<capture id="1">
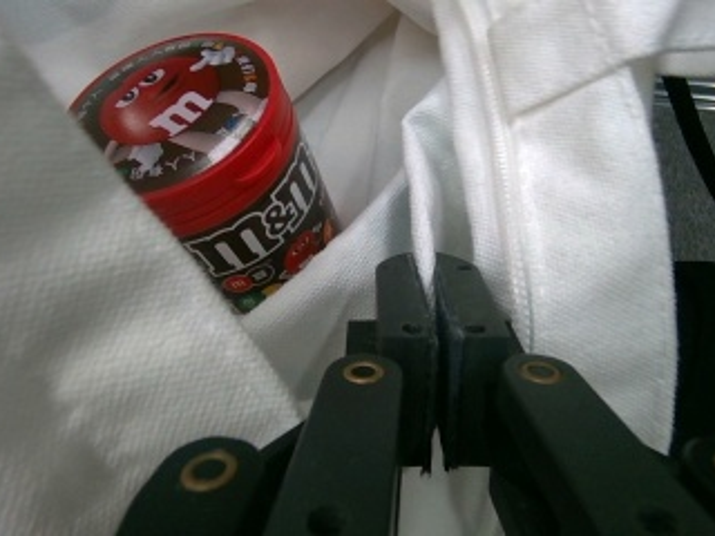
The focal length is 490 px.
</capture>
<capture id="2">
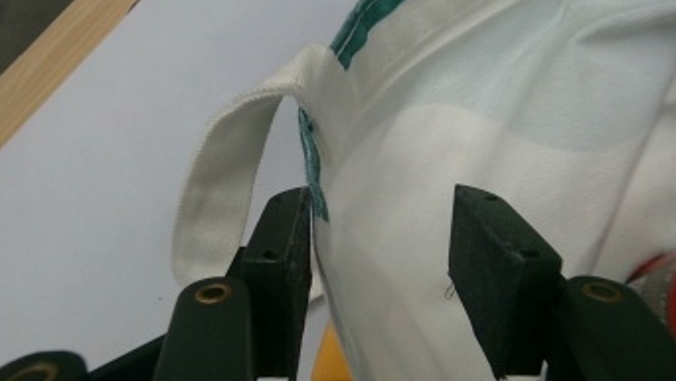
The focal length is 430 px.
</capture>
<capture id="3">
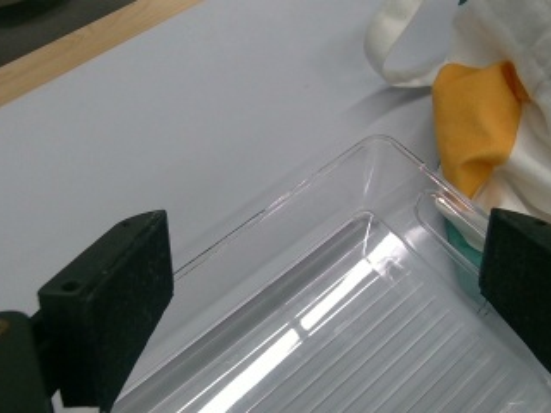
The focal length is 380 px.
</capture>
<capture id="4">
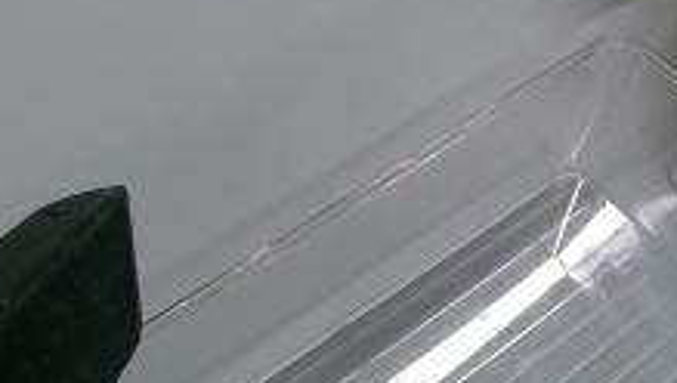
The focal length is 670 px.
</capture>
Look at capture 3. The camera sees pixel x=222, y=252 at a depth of 9.7 inches.
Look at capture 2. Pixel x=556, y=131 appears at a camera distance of 5.6 inches.
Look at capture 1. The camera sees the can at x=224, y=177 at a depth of 4.7 inches.
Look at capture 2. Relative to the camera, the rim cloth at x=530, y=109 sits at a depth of 5.7 inches.
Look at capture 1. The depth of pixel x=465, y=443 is 3.2 inches.
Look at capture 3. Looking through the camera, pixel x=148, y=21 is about 16.6 inches away.
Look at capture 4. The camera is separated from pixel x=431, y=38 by 12.0 inches.
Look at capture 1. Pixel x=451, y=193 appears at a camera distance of 4.8 inches.
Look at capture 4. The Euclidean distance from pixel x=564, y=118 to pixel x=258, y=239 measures 5.3 inches.
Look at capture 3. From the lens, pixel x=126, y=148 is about 12.0 inches away.
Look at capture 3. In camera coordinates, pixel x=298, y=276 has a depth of 9.2 inches.
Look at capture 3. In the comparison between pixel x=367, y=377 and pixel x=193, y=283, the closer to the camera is pixel x=367, y=377.
